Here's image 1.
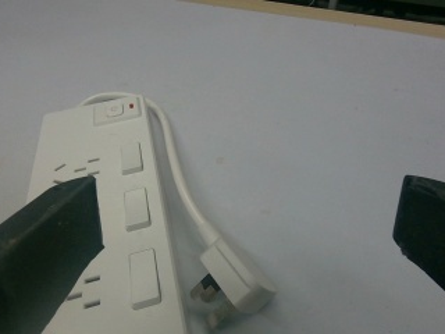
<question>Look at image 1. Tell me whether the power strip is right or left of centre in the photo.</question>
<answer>Left</answer>
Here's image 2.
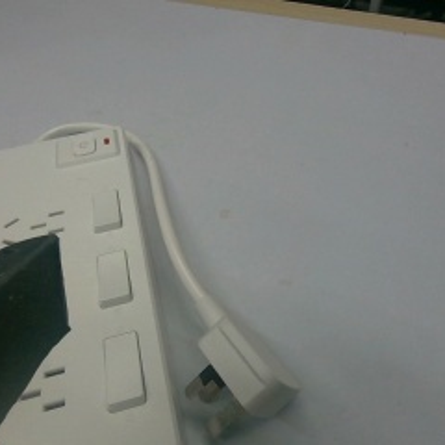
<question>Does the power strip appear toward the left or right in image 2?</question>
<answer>Left</answer>
